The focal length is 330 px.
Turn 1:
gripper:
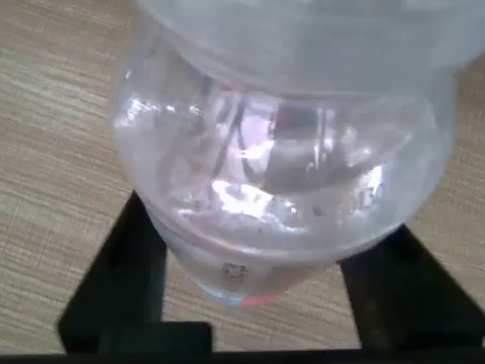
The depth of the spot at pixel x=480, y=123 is 23.7 centimetres.
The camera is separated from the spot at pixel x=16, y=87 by 20.6 centimetres.
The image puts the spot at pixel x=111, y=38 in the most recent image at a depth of 21.8 centimetres.
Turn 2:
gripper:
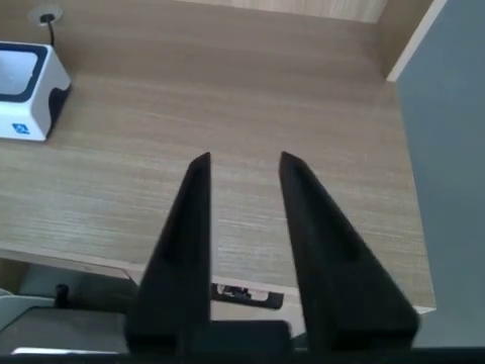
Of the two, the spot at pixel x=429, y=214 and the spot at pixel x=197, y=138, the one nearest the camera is the spot at pixel x=197, y=138.
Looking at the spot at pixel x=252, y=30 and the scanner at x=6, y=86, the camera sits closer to the scanner at x=6, y=86.
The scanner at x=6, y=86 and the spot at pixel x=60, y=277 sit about 82.0 centimetres from each other.
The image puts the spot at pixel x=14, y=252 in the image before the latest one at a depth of 19.0 centimetres.
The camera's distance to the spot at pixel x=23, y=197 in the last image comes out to 37.4 centimetres.
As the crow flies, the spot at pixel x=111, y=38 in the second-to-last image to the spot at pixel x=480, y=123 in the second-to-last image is 26.0 centimetres.
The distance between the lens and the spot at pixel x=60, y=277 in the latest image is 101.5 centimetres.
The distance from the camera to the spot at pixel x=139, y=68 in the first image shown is 21.8 centimetres.
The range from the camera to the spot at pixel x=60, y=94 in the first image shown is 20.8 centimetres.
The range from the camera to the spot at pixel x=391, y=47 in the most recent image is 51.8 centimetres.
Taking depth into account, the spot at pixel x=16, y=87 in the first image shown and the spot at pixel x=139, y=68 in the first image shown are 8.2 centimetres apart.
